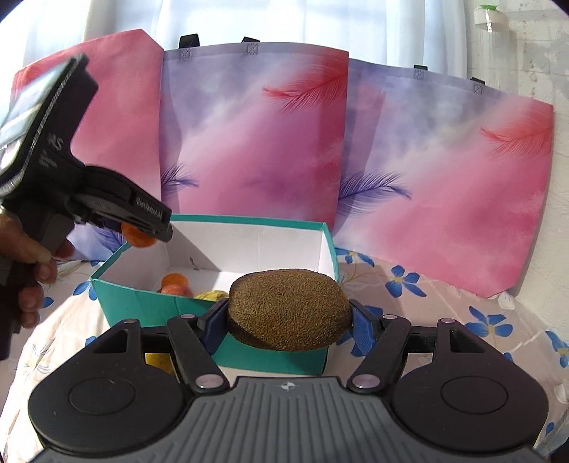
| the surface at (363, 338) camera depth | 0.104 m |
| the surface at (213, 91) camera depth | 0.386 m |
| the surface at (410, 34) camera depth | 0.378 m |
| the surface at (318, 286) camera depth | 0.123 m |
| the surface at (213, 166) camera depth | 0.443 m |
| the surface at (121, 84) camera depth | 0.341 m |
